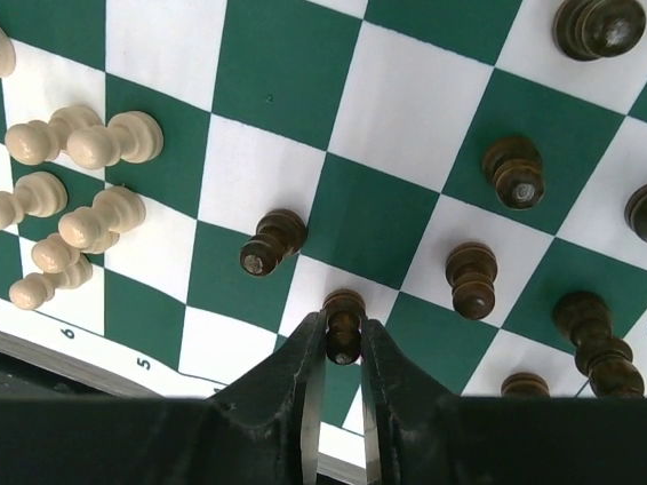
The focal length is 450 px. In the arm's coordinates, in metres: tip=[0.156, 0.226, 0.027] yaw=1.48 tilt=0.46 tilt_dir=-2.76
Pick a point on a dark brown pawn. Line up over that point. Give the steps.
Dark brown pawn: at (281, 233)
Going straight down, the gripper lands at: (341, 327)
Error right in the picture ≈ -0.020 m
Error up in the picture ≈ 0.031 m
Picture right, in the arm's axes = (cos(yaw), sin(yaw)) = (cos(1.48), sin(1.48)) = (0.091, 0.996)
Picture up, in the arm's axes = (-sin(yaw), cos(yaw)) = (-0.996, 0.091)
Move = error right * picture right + error up * picture up = -0.020 * (0.091, 0.996) + 0.031 * (-0.996, 0.091) = (-0.033, -0.017) m
New position = tip + move = (0.156, 0.226) + (-0.033, -0.017) = (0.123, 0.209) m
Length of the move = sqrt((-0.033)^2 + (-0.017)^2) = 0.037 m
Lined up before the move (within 0.02 m)? 0.037 >= 0.02, so no
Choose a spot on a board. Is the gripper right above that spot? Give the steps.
Board: at (350, 113)
Going straight down, the gripper lands at: (341, 327)
Error right in the picture ≈ 0.000 m
Error up in the picture ≈ 0.066 m
Picture right, in the arm's axes = (cos(yaw), sin(yaw)) = (cos(1.48), sin(1.48)) = (0.091, 0.996)
Picture up, in the arm's axes = (-sin(yaw), cos(yaw)) = (-0.996, 0.091)
Move = error right * picture right + error up * picture up = 0.000 * (0.091, 0.996) + 0.066 * (-0.996, 0.091) = (-0.066, 0.006) m
New position = tip + move = (0.156, 0.226) + (-0.066, 0.006) = (0.090, 0.232) m
Length of the move = sqrt((-0.066)^2 + 0.006^2) = 0.066 m
Lined up (within 0.02 m)? 0.066 >= 0.02, so no
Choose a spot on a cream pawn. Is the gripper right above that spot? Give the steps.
Cream pawn: at (37, 288)
Going straight down, the gripper lands at: (341, 327)
Error right in the picture ≈ -0.107 m
Error up in the picture ≈ 0.008 m
Picture right, in the arm's axes = (cos(yaw), sin(yaw)) = (cos(1.48), sin(1.48)) = (0.091, 0.996)
Picture up, in the arm's axes = (-sin(yaw), cos(yaw)) = (-0.996, 0.091)
Move = error right * picture right + error up * picture up = -0.107 * (0.091, 0.996) + 0.008 * (-0.996, 0.091) = (-0.018, -0.106) m
New position = tip + move = (0.156, 0.226) + (-0.018, -0.106) = (0.138, 0.120) m
Length of the move = sqrt((-0.018)^2 + (-0.106)^2) = 0.108 m
Lined up (within 0.02 m)? 0.108 >= 0.02, so no
